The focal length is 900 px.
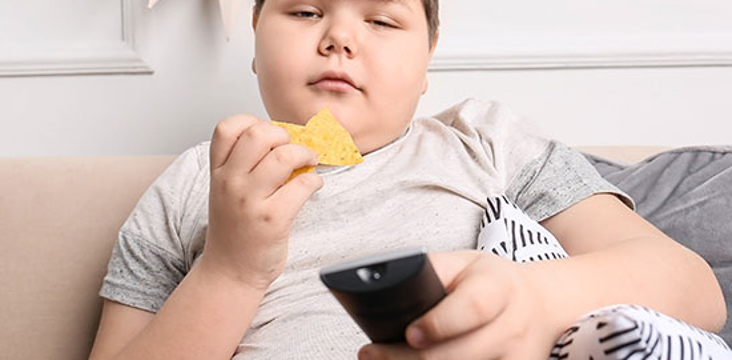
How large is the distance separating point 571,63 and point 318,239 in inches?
29.3

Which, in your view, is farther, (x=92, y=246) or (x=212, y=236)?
(x=92, y=246)

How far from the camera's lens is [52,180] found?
119cm

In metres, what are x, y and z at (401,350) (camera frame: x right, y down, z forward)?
(0.02, 0.10, 0.54)

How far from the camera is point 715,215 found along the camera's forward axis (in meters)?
1.03

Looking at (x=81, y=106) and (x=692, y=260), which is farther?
(x=81, y=106)

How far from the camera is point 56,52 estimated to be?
57.6 inches

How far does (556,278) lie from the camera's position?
0.66 meters

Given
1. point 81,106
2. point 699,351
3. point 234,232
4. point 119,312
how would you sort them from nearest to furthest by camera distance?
point 699,351 → point 234,232 → point 119,312 → point 81,106

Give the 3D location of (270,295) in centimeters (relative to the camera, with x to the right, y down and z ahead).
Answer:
(-10, 12, 94)

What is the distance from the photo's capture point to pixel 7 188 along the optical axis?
46.3 inches

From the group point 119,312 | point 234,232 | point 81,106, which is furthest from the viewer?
point 81,106

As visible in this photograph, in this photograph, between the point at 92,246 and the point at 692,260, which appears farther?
the point at 92,246

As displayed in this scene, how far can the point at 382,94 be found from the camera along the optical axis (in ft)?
3.34

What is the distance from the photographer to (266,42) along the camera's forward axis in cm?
103

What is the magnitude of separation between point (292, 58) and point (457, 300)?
54 centimetres

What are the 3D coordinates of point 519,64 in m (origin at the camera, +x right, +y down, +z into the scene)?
(0.25, -0.19, 1.53)

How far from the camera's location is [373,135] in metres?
1.04

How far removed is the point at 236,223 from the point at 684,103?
1039 mm

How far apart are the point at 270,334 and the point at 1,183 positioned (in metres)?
0.50

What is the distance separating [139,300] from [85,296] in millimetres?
182

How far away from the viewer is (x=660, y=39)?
5.13 feet

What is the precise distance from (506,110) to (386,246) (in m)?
0.29
